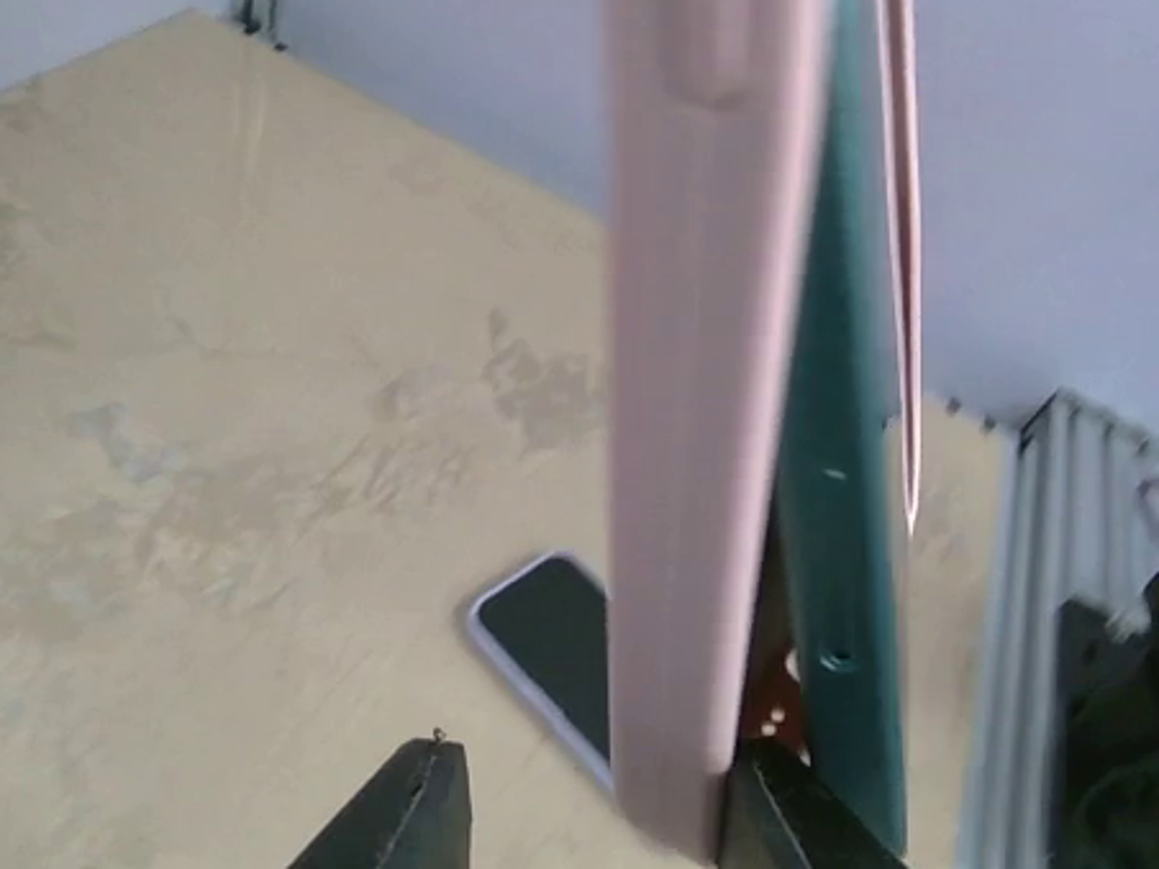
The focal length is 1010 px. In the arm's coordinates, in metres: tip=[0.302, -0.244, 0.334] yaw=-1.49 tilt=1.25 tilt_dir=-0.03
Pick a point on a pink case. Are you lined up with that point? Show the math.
Pink case: at (716, 337)
Where the gripper would land if lowered vertically: (591, 795)
Gap right in the image ≈ -0.009 m (measured in the arm's xy plane; from this camera angle, the point appears right of the landing spot)
Gap up in the image ≈ 0.004 m
Image right, in the arm's axes = (cos(yaw), sin(yaw)) = (cos(-1.49), sin(-1.49)) = (0.081, -0.997)
Image up, in the arm's axes = (-sin(yaw), cos(yaw)) = (0.997, 0.081)
Move = gap right × image right + gap up × image up = -0.009 × (0.081, -0.997) + 0.004 × (0.997, 0.081) = (0.003, 0.009) m
Goal = tip + move = (0.302, -0.244) + (0.003, 0.009) = (0.305, -0.235) m
Distance to move = √(0.003² + 0.009²) = 0.009 m
Lined up (within 0.02 m)? 0.009 < 0.02, so yes
